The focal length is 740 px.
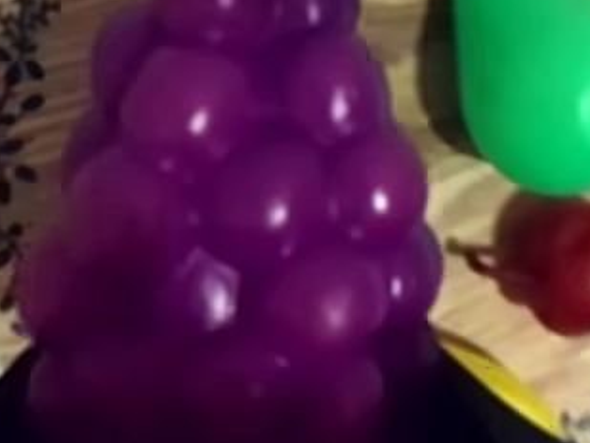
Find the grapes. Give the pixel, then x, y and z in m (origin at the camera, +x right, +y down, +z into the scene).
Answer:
(233,199), at (-0.008, -0.003, 0.094)

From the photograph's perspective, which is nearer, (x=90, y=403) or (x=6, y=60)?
(x=90, y=403)

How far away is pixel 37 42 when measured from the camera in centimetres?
23.4

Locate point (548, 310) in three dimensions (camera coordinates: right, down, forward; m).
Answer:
(0.095, 0.034, 0.265)

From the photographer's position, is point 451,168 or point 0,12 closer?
point 0,12

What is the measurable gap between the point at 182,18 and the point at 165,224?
2.9 centimetres

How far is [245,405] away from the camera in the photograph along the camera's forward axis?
95mm

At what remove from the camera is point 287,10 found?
10.3 centimetres

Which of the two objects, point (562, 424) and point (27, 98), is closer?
point (27, 98)

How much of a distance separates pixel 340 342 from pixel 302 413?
11mm

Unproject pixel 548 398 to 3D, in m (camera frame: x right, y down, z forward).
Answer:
(0.113, 0.078, 0.307)

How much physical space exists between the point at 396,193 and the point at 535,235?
0.611 feet

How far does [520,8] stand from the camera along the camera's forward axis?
0.224 meters

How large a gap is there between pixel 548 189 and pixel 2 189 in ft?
0.613

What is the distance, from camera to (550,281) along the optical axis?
10.27 inches

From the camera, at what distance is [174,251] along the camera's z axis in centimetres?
9.4

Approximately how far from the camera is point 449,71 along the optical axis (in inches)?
10.50

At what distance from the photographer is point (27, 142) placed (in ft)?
0.796
